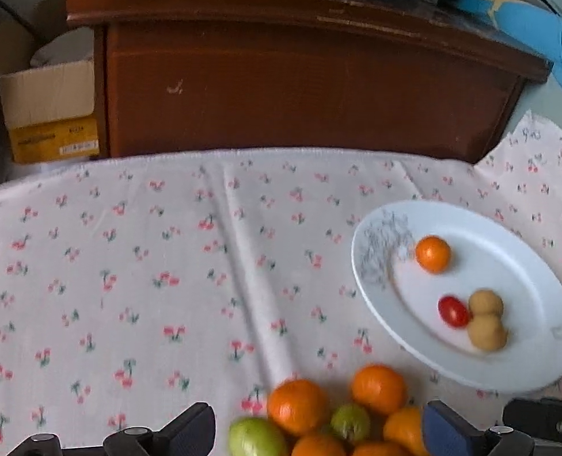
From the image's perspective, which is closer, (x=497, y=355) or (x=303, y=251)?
(x=497, y=355)

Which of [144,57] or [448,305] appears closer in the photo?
[448,305]

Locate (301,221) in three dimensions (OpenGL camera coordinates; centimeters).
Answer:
(1.7, 0.6, -35.9)

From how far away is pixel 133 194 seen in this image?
0.36m

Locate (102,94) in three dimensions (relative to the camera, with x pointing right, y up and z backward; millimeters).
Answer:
(-164, 129, -361)

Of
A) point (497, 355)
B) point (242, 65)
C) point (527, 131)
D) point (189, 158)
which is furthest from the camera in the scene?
point (527, 131)

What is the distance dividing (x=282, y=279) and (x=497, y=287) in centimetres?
18.6

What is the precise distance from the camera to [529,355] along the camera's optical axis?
10.73 inches

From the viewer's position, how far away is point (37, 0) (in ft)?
1.94

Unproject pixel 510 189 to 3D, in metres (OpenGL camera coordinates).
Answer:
(0.268, 0.055, -0.457)

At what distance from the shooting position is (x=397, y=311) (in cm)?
28.2

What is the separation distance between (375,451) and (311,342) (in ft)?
0.30

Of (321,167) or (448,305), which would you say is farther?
(321,167)

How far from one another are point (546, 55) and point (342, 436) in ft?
1.58

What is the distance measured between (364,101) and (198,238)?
224mm

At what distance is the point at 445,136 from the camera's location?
47.3 centimetres

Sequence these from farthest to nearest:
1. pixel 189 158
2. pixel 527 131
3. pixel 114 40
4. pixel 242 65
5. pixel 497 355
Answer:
pixel 527 131 → pixel 189 158 → pixel 242 65 → pixel 114 40 → pixel 497 355

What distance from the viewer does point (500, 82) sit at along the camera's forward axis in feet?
1.42

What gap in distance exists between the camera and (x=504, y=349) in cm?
27.7

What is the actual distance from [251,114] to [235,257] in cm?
16.0

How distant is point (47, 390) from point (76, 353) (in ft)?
0.10

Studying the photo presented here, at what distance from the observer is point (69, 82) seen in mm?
449

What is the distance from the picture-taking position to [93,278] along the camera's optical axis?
283 millimetres
